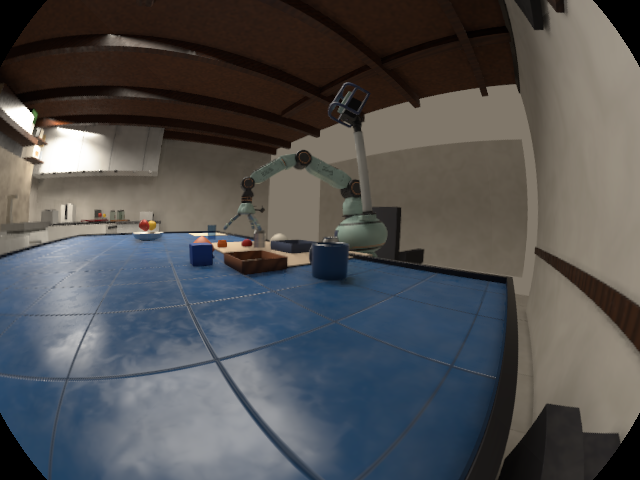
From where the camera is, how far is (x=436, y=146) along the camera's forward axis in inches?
181.02

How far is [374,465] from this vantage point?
82 millimetres

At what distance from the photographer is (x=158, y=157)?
353.2 centimetres

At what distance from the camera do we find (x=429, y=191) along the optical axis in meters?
4.871

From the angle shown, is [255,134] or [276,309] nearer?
[276,309]

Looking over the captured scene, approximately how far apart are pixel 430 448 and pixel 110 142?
5.533 m

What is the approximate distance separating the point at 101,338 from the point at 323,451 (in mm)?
289

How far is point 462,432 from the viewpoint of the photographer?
9.3 cm

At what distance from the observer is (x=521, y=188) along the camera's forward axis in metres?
3.157

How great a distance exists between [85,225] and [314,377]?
3.741 meters

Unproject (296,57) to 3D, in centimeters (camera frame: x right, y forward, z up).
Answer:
(-28.8, 202.2, 223.5)

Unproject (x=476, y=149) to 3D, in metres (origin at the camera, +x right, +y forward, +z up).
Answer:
(3.602, 3.845, 2.083)

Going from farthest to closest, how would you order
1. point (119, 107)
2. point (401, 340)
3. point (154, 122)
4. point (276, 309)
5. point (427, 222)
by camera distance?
point (427, 222), point (154, 122), point (119, 107), point (276, 309), point (401, 340)

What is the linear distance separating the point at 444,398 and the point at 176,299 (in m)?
0.432

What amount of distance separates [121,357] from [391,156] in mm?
6385

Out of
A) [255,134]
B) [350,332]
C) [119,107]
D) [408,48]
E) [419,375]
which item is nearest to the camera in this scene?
[419,375]

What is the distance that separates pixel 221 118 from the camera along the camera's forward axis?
359.4 cm

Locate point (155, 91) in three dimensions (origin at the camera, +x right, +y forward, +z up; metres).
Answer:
(-2.495, 2.107, 2.253)

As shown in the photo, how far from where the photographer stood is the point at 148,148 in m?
3.338

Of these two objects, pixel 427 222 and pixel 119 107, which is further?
pixel 427 222

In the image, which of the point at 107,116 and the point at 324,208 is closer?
the point at 107,116

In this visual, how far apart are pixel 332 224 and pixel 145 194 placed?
5721mm

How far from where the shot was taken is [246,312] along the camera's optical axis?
1.077 feet
